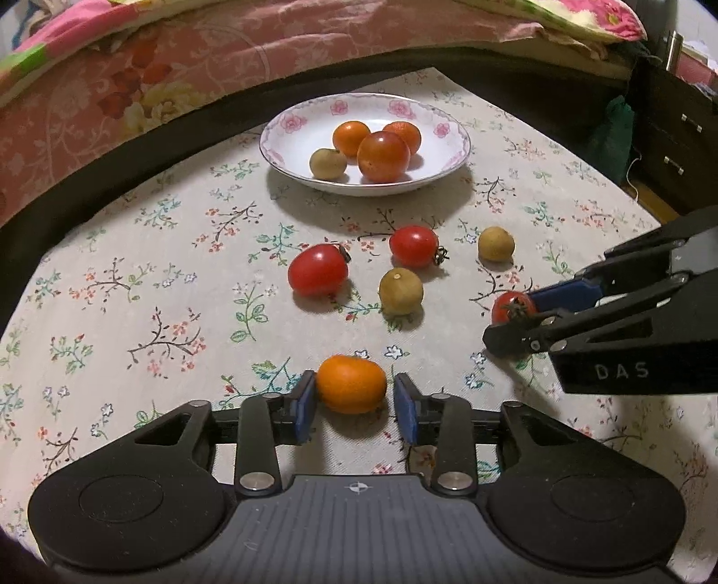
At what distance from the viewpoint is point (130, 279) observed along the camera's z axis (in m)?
0.208

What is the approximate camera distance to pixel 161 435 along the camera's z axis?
77 mm

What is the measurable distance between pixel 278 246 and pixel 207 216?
0.075 metres

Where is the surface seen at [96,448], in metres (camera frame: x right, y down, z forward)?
(-0.151, 0.082, 0.135)

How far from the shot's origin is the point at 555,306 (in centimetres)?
16.6

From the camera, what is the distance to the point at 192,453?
67 mm

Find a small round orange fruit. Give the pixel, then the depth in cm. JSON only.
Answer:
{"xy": [351, 383], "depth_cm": 13.7}

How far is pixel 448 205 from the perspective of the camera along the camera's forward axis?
24.9 centimetres

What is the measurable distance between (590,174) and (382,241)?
27.8 centimetres

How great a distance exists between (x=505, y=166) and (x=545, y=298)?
184 millimetres

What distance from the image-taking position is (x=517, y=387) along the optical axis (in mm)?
166

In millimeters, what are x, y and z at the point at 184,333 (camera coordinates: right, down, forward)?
(-106, 17, 184)

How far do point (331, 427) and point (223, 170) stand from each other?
25.7 centimetres

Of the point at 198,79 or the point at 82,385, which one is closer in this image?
the point at 82,385

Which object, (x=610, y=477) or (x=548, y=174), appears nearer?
(x=610, y=477)

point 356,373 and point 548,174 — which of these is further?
point 548,174

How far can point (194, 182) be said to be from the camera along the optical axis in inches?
10.83

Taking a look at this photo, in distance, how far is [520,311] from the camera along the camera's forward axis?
158 mm
